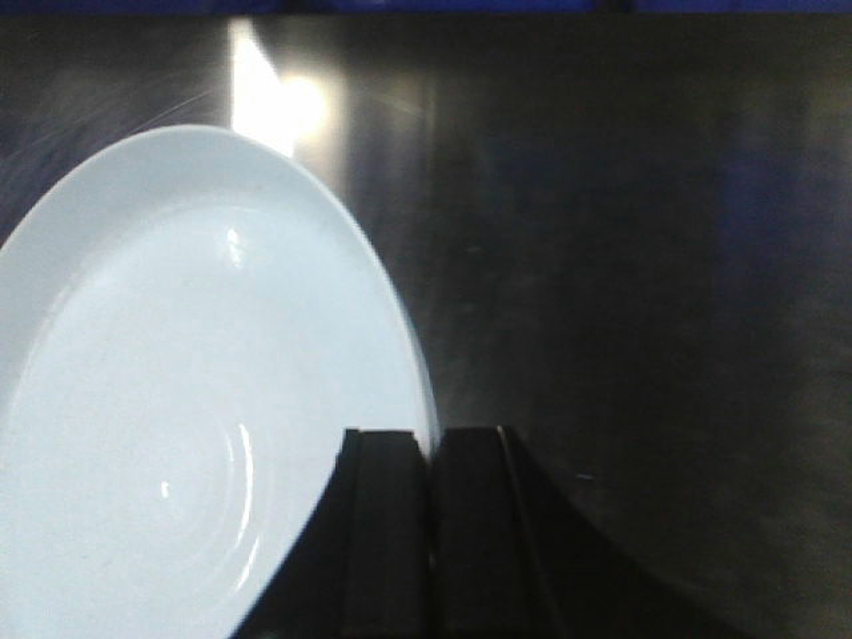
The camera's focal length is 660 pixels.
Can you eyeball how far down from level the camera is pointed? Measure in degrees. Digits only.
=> 62
